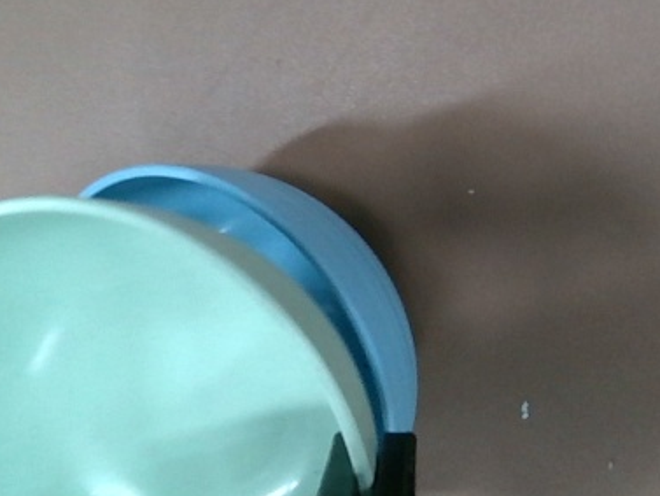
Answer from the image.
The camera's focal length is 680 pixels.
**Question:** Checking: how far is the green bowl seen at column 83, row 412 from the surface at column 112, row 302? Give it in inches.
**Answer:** 1.3

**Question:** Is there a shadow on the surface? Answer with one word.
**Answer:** Yes

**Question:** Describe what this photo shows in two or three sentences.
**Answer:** A pale green bowl sits partly over a blue bowl at the lower left, with black gripper tips at the rim near the bottom. The surface around them is plain and brownish-grey, with a few tiny pale specks. A dark shadow spreads across the surface to the right of the bowls.

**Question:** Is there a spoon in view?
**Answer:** No, there is no spoon in view.

